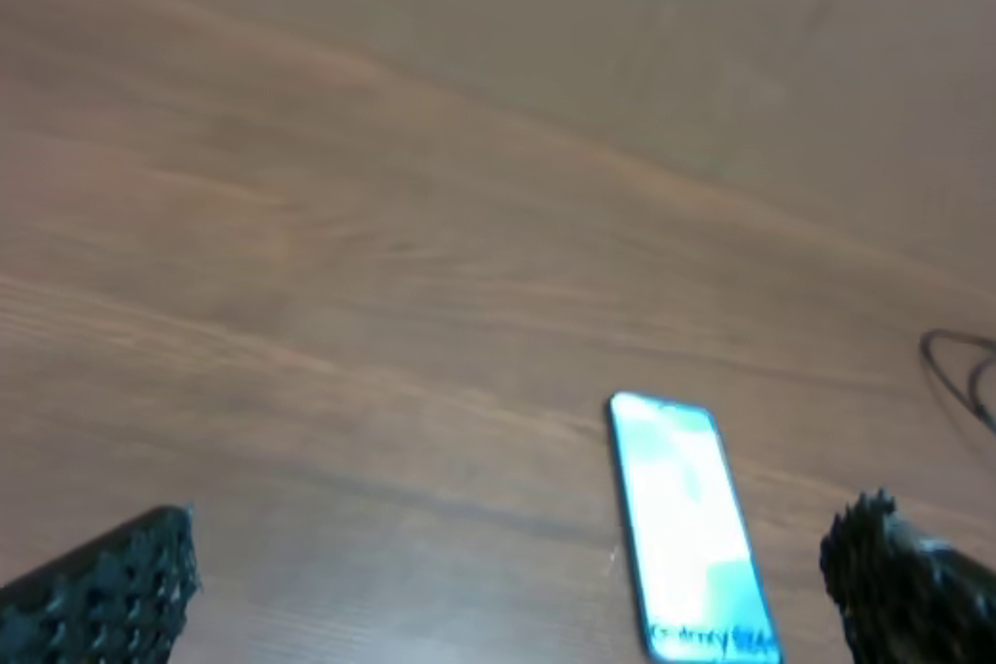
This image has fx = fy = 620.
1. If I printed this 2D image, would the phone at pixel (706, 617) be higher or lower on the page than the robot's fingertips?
lower
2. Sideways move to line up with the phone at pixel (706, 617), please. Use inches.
right: 4.2
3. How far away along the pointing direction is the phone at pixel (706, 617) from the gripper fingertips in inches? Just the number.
5.6
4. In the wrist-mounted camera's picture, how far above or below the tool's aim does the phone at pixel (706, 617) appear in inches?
down: 7.8
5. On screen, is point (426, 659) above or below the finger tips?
below
